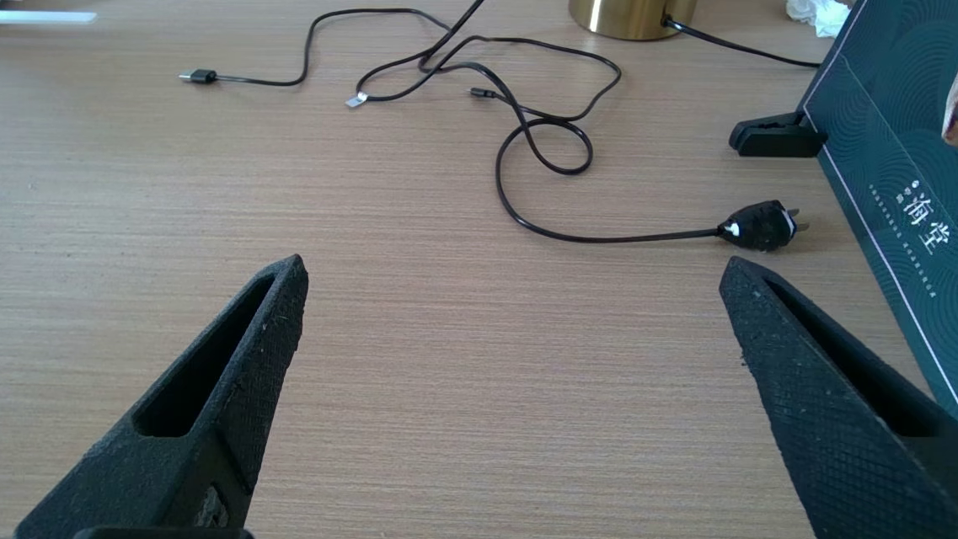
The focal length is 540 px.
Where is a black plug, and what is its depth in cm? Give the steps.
Position in the image: (760, 227)
Endpoints: (752, 205), (772, 250)
Apparent size = sqrt((772 - 752)**2 + (250 - 205)**2) = 49 px
True size ~ 3.1 cm
Distance = focal length * true size / apparent size = 540 * 3.1 / 49 = 34.2 cm
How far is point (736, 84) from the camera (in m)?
0.45
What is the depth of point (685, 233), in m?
0.34
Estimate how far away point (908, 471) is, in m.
0.07
